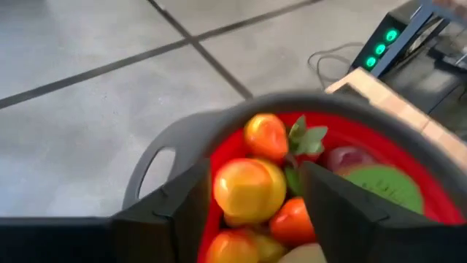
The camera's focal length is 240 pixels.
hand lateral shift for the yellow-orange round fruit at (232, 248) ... left by 1.2 cm
